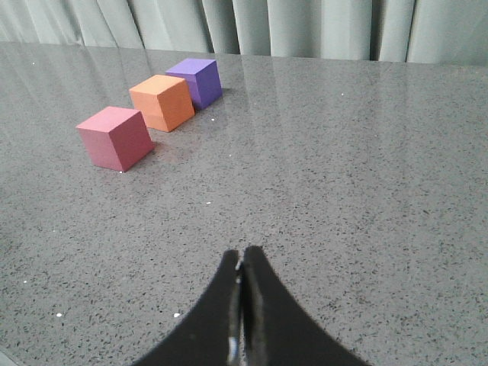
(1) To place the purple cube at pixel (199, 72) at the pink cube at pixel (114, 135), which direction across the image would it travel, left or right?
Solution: left
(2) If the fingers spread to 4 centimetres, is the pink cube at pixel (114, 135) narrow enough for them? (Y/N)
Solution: N
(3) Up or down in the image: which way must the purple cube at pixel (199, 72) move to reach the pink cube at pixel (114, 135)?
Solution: down
